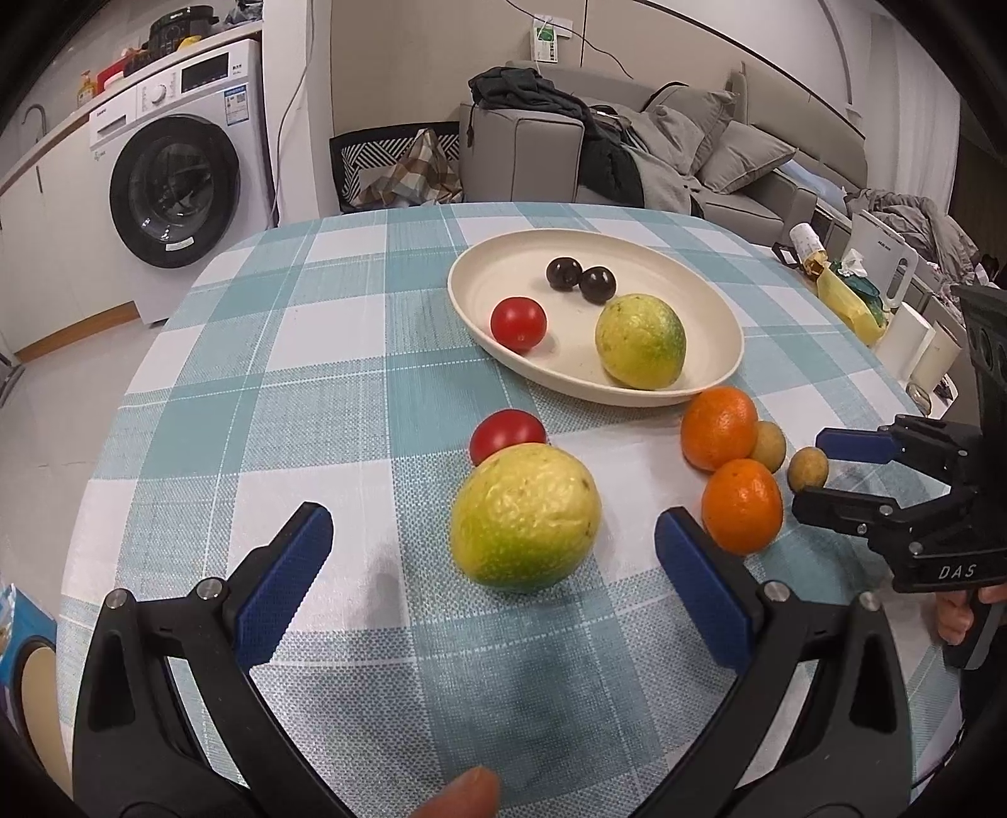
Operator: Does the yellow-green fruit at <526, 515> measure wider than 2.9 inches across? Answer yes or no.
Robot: no
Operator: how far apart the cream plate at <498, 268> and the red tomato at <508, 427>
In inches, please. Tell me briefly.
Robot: Straight line: 6.5 inches.
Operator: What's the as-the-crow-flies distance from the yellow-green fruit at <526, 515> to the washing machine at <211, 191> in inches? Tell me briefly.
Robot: Around 47.4 inches, point to point.
